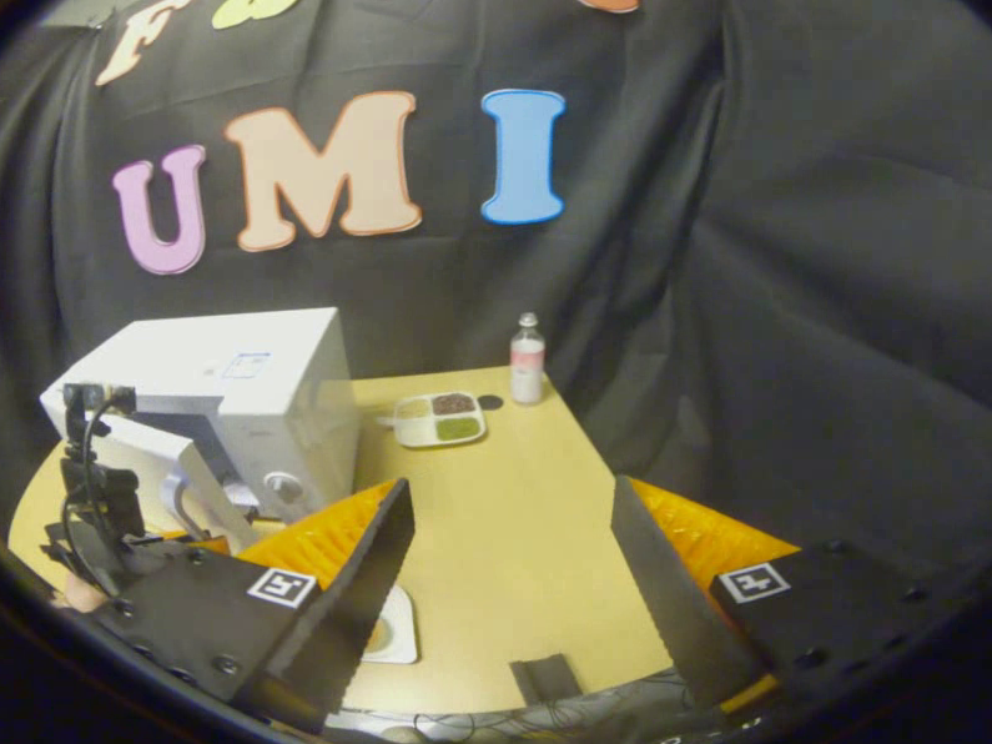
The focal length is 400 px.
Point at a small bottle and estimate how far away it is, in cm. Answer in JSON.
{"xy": [527, 358], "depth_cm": 72.4}
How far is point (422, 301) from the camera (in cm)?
79.8
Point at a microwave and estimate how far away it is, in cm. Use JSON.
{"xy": [250, 397], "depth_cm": 34.0}
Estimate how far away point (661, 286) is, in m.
0.923
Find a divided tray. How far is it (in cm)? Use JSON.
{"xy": [439, 418], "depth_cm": 70.3}
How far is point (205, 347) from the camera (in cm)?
43.6
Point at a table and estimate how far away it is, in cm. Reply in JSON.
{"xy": [513, 533], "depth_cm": 46.3}
